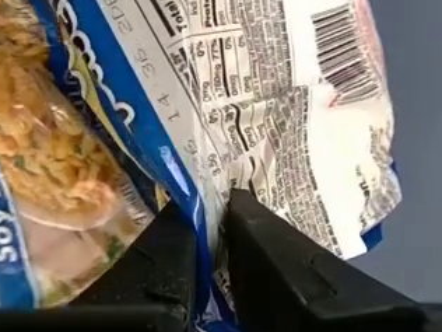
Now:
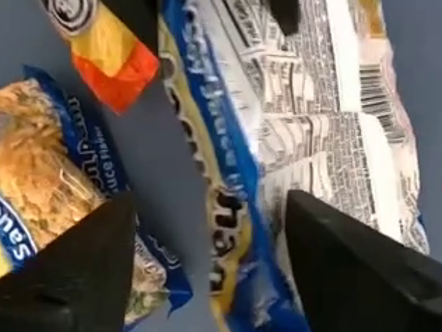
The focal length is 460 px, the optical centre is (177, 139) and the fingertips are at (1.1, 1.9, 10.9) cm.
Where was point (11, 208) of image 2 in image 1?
out of view
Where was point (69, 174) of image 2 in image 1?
[55, 105]
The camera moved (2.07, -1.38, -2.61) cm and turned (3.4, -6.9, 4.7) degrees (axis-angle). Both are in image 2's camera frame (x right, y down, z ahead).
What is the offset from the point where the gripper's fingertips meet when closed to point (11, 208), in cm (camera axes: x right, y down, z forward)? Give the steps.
In image 1: out of view, so can't triangulate
Depth by eye: about 19.0 cm
Right of the camera = (x - centre x) * depth / focal length = (11 - 177) * 19.0 / 460 = -6.9 cm
Down from the camera = (y - centre y) * depth / focal length = (208 - 139) * 19.0 / 460 = 2.9 cm
Offset = (right, down, depth) - fingertips = (-6.9, 2.9, 19.0) - (1.1, 1.9, 10.9) = (-8.0, 1.0, 8.1) cm
Between the fingers? no
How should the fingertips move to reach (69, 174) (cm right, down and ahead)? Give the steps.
In image 1: (55, 105)
Lens distortion: small
With the camera's turn undone = (55, 105) rotated by (-3.4, 6.9, -4.7) degrees = (112, 140)
Disparity in x = 112 - 69 = 43 px
Pixels from centre = 112 - 177 = -65 px
Depth = (focal length * move right - pixels from centre * move ahead) / disparity = (460 * 2.07 - (-65) * (-2.61)) / 43 = (952.2 - 169.65) / 43 = 782.55 / 43 = 18.2 cm
Right of the camera = (x - centre x) * depth / focal length = (69 - 177) * 18.2 / 460 = -4.3 cm
Down from the camera = (y - centre y) * depth / focal length = (174 - 139) * 18.2 / 460 = 1.4 cm
Offset = (right, down, depth) - fingertips = (-4.3, 1.4, 18.2) - (1.1, 1.9, 10.9) = (-5.4, -0.5, 7.3) cm
Between the fingers? no
